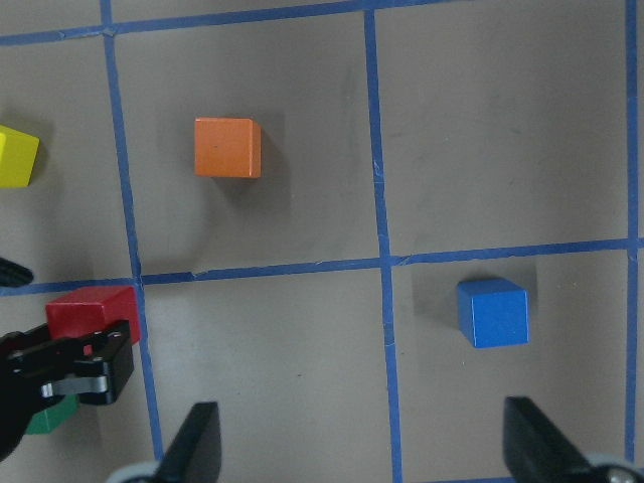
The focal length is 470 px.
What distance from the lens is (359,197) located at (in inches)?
17.64

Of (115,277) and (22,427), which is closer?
(22,427)

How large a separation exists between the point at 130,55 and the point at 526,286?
17.16 inches

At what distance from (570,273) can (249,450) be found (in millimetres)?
367

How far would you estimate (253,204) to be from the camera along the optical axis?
1.481 feet

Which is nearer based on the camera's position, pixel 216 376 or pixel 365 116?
pixel 365 116

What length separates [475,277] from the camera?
45.5 cm

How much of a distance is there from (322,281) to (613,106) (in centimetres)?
31.6

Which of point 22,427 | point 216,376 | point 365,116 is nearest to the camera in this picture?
point 22,427

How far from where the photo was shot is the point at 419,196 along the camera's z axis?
44.6cm

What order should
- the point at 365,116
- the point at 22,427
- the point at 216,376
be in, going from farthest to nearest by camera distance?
the point at 216,376, the point at 365,116, the point at 22,427

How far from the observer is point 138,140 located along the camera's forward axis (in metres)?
0.45

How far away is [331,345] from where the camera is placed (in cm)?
46.7

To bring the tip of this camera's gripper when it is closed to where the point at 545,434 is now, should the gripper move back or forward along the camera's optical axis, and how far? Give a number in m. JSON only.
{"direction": "back", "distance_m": 0.040}

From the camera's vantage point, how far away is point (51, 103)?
44.3 cm

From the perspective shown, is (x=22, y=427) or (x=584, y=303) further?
(x=584, y=303)

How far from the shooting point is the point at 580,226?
44.6cm

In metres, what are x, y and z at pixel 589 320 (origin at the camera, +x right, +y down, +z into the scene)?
(0.259, 0.077, 0.457)

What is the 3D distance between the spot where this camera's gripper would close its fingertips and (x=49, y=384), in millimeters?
238

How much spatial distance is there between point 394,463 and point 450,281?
0.20m

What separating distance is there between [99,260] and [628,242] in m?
0.51

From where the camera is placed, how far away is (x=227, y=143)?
0.39 m

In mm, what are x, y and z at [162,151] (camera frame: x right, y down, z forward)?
(-154, -86, 447)

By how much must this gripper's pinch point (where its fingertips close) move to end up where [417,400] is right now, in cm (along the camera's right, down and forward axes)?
(8.2, 10.3, 31.2)

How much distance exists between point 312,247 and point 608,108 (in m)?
0.30

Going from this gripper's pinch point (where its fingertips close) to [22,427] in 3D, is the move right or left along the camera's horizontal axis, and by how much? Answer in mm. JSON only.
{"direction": "left", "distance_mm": 199}

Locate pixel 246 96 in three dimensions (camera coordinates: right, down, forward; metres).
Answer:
(-0.073, -0.136, 0.438)
